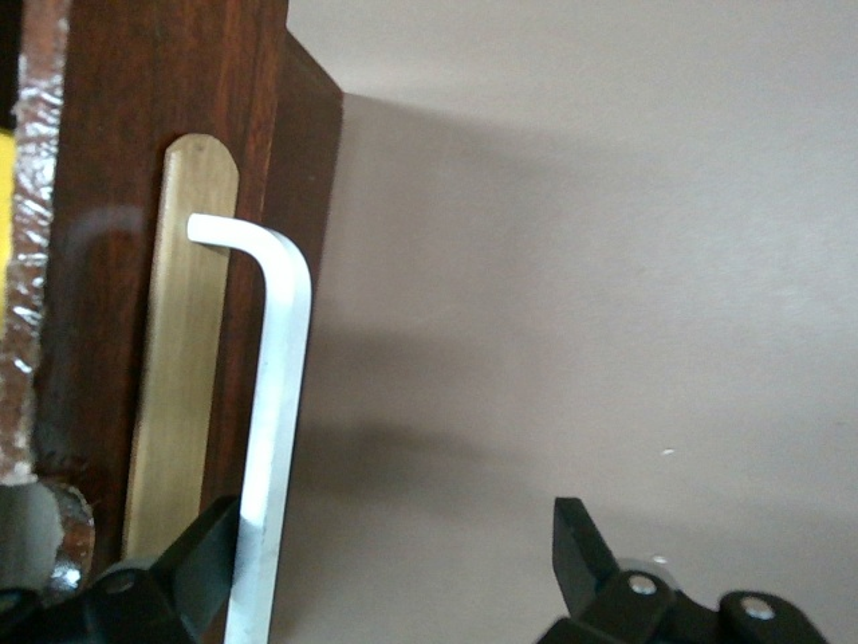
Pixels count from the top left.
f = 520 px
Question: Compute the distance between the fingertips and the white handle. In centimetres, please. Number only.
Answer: 9.1

